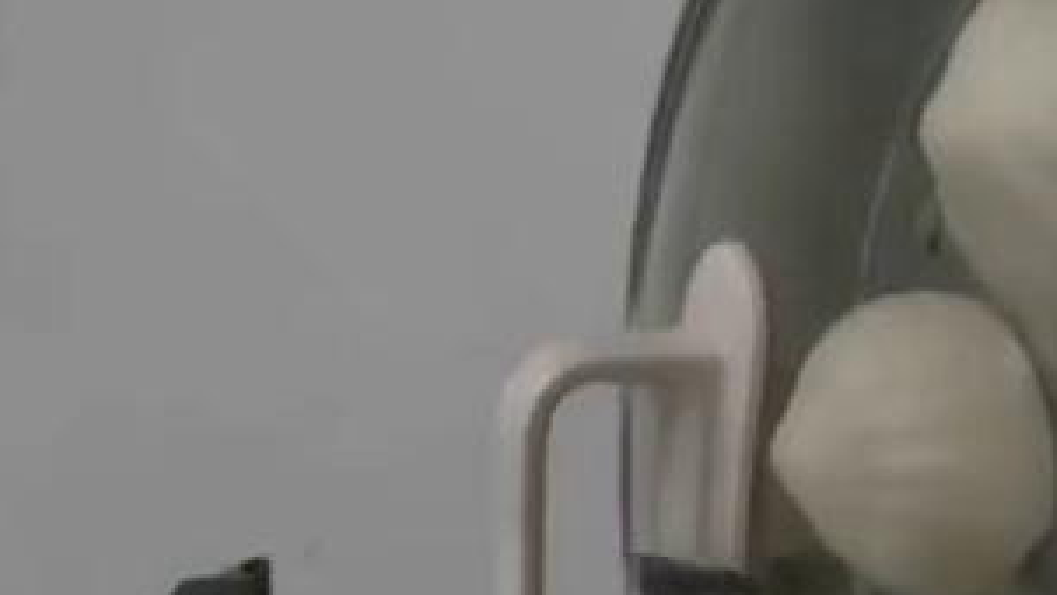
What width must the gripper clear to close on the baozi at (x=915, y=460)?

7 cm

